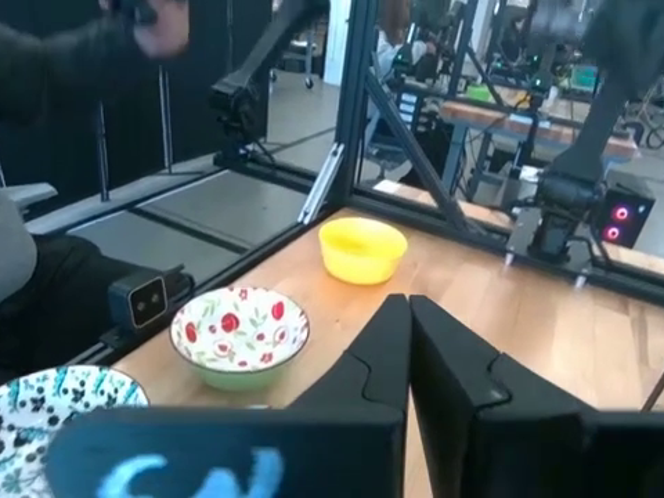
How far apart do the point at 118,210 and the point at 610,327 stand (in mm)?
2505

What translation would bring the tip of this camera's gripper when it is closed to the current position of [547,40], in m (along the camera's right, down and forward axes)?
(0.184, -0.213, 0.297)

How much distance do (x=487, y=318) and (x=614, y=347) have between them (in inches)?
6.32

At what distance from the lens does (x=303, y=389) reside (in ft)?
1.443

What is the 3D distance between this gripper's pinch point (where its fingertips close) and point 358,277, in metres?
0.500

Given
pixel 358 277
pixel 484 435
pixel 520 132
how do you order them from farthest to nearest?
pixel 520 132, pixel 358 277, pixel 484 435

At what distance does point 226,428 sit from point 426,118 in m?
2.167

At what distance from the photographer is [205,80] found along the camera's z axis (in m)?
3.085

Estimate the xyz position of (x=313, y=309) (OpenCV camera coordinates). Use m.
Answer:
(-0.022, 0.074, 0.560)

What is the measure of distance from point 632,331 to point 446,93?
1.614 meters

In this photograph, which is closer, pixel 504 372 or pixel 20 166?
pixel 504 372

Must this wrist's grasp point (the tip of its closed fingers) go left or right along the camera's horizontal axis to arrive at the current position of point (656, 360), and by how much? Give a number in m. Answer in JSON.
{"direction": "right", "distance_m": 0.384}

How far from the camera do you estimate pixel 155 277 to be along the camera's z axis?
19.17 inches

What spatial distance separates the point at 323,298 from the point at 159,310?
19.5 cm

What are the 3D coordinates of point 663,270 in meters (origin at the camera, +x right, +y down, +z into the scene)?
(0.552, 0.036, 0.711)

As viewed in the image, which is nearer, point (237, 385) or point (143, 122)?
point (237, 385)

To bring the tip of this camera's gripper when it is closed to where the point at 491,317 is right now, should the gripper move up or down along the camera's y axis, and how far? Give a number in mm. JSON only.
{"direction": "down", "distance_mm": 73}

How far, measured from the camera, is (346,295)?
592 millimetres

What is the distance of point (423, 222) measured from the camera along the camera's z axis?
789 millimetres

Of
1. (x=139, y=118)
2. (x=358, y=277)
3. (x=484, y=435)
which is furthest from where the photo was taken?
(x=139, y=118)

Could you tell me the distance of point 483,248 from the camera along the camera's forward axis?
0.751 metres

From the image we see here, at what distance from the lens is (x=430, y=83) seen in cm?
198.6

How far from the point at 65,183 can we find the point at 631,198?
292.0cm

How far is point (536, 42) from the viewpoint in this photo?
40.8 centimetres

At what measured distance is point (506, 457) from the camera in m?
0.049

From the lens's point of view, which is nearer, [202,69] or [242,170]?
[242,170]

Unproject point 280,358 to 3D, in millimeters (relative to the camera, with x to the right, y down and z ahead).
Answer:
(-51, 109, 450)
